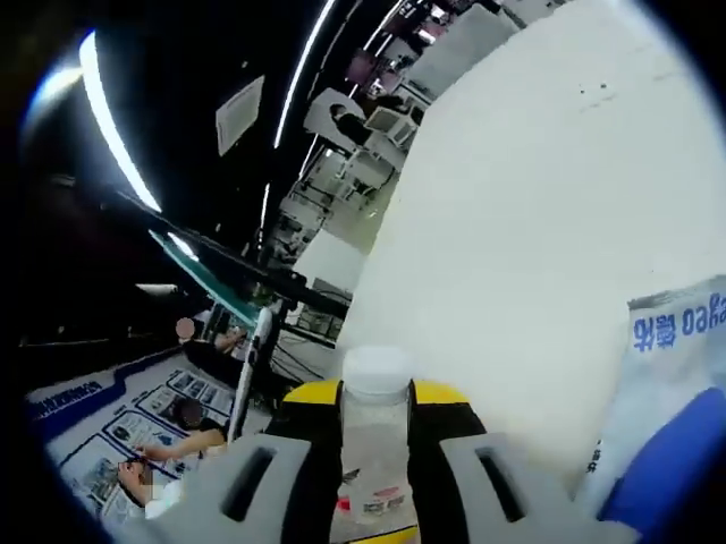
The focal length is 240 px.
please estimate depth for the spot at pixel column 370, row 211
403.8 cm.
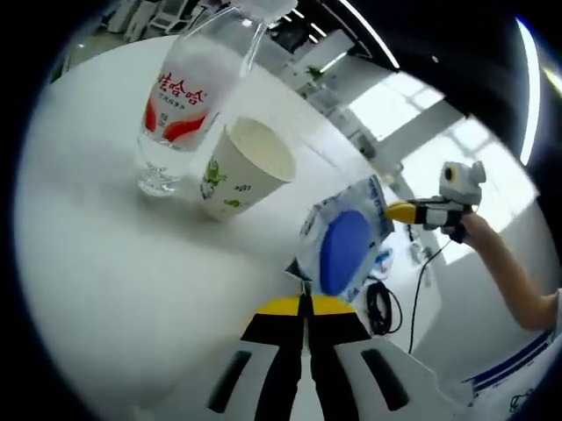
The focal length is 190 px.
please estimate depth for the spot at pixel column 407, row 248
78.9 cm.
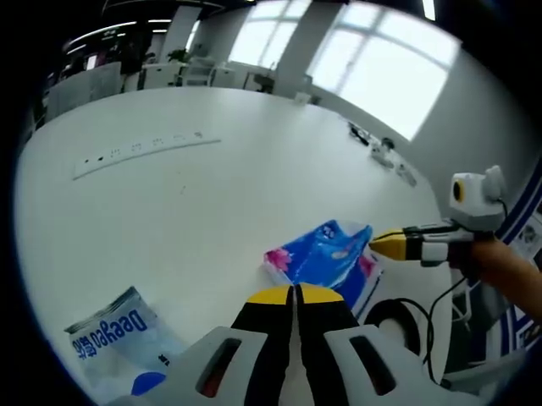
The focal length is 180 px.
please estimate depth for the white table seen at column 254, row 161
29.2 cm.
